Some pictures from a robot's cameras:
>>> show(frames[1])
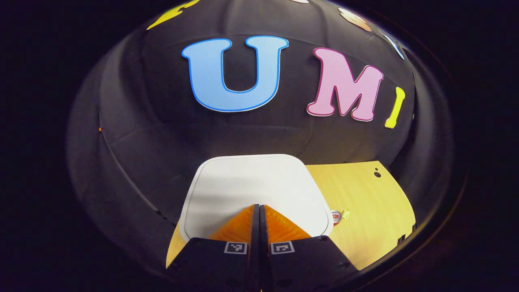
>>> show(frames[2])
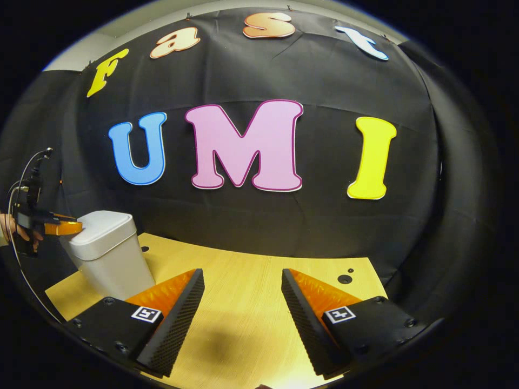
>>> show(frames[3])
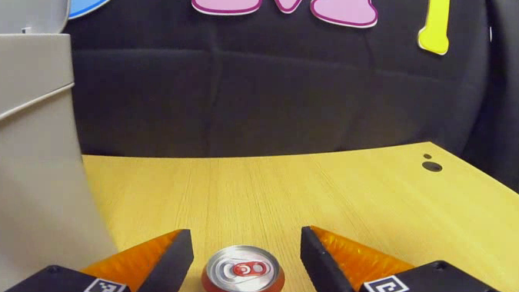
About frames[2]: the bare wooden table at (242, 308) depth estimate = 37 centimetres.
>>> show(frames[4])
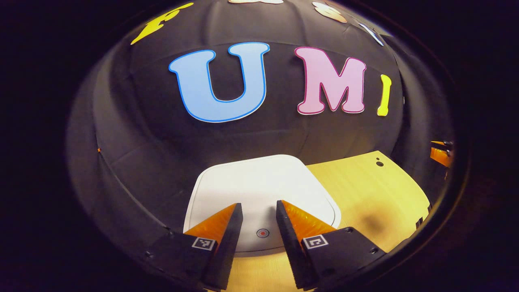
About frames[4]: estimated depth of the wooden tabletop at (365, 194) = 42 centimetres.
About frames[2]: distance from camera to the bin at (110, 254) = 26 centimetres.
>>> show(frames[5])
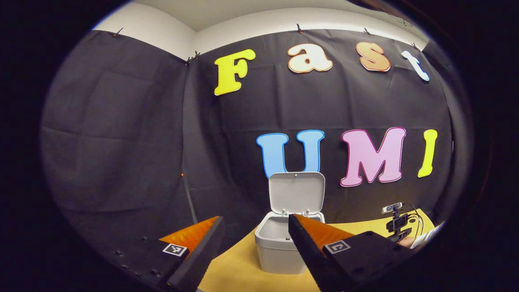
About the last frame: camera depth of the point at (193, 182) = 80 centimetres.
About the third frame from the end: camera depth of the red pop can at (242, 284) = 16 centimetres.
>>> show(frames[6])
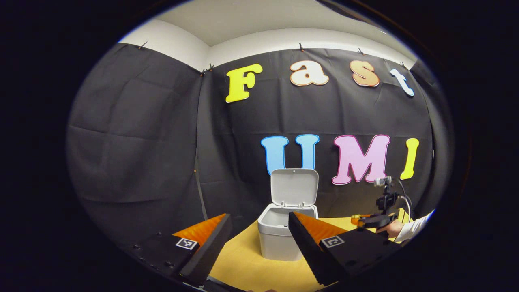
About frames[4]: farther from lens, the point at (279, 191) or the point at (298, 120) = The point at (298, 120).
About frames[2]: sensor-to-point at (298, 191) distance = 51 centimetres.
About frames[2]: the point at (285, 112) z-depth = 42 centimetres.
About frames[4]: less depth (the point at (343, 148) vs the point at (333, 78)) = The point at (333, 78).
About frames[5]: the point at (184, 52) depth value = 90 centimetres.
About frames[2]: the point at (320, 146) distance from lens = 45 centimetres.
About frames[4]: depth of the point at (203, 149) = 49 centimetres.
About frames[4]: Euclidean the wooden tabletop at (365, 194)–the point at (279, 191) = 54 centimetres.
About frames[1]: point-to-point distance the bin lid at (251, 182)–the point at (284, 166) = 7 centimetres.
